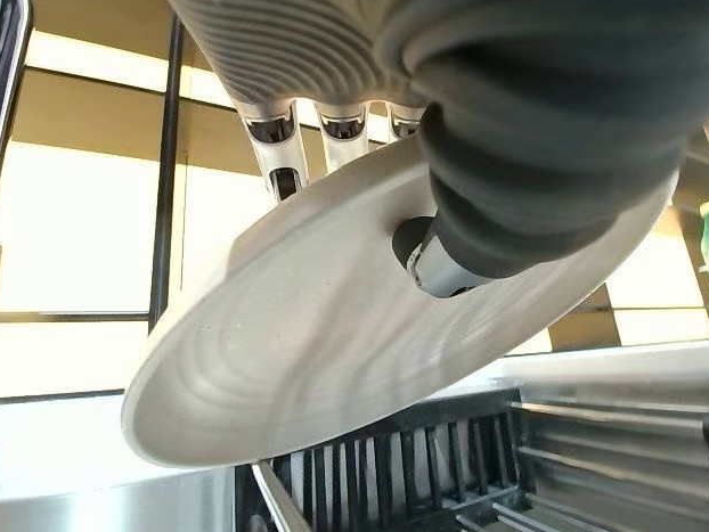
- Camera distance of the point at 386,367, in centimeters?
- 21.7 centimeters
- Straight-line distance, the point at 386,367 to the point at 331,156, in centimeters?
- 13.4 centimeters
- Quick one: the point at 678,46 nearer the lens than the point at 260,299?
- yep
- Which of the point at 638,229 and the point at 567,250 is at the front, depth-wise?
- the point at 567,250
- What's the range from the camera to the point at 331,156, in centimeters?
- 13.7 centimeters
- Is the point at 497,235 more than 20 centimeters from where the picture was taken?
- nope
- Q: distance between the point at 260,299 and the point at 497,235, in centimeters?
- 8.7 centimeters
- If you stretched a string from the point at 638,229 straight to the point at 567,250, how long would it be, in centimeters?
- 13.7 centimeters
